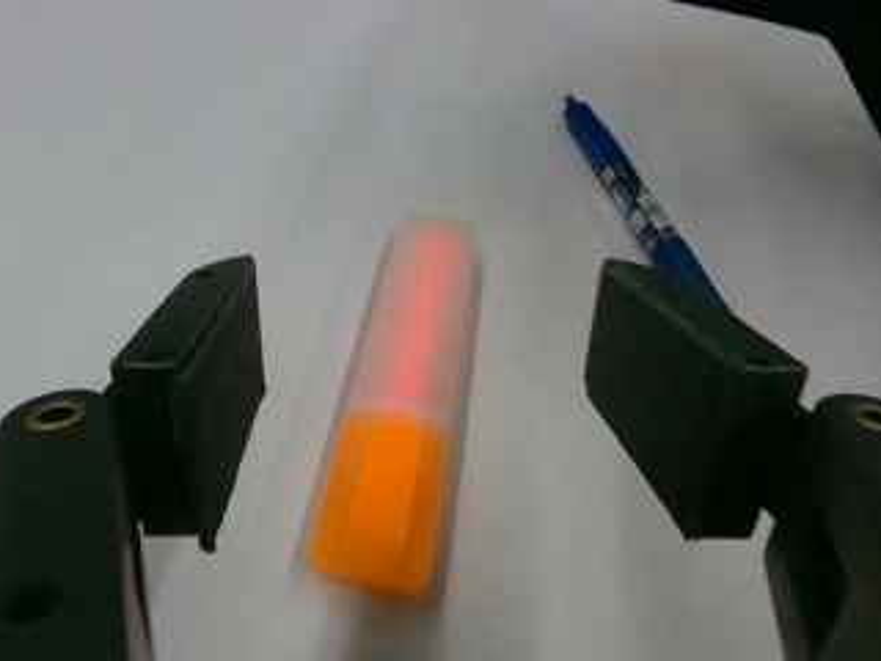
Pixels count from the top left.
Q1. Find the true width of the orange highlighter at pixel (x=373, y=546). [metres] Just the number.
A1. 0.026

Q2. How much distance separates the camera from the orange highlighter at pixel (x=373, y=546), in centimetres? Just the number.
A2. 12.4

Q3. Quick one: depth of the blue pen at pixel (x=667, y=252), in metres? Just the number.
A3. 0.198

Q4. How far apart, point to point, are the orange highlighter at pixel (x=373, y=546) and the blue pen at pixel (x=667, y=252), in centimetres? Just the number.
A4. 14.1

